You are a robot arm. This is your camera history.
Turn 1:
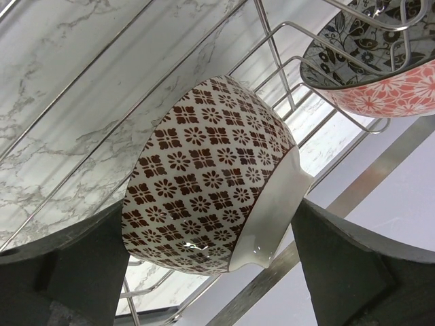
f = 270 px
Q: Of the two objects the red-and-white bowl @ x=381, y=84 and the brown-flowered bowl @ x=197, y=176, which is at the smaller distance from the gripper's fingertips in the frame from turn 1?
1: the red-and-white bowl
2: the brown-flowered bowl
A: 2
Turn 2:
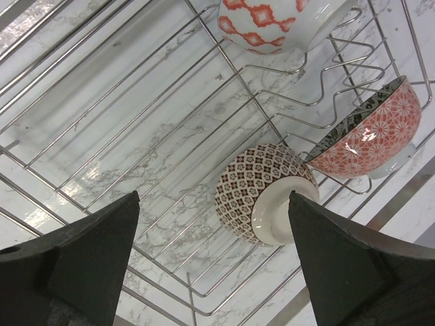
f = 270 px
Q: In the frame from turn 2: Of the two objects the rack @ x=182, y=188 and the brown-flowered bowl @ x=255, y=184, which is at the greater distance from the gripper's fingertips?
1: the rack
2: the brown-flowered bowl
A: 1
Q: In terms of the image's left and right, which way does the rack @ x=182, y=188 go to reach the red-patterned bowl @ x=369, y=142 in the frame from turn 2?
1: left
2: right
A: 2
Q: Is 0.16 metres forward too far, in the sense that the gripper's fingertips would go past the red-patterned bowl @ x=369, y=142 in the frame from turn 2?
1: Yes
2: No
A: 1
